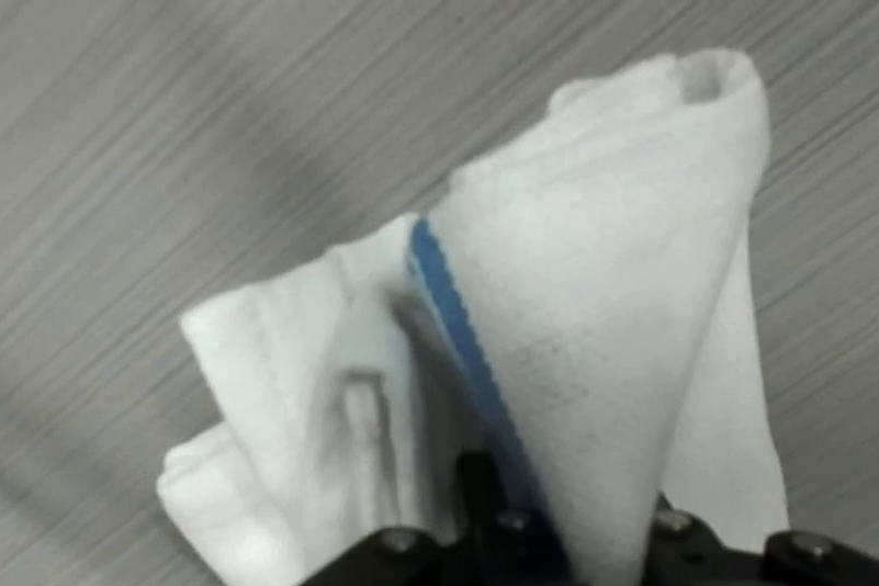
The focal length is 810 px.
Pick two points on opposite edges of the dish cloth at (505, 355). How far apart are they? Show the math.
Real size ≈ 11.7 cm
Opposite edges: (201, 370), (756, 344)
Apparent size = √((756 - 201)² + (370 - 344)²) = 556 px
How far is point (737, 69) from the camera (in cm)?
13.9
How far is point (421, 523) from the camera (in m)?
0.170
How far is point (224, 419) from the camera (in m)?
0.179
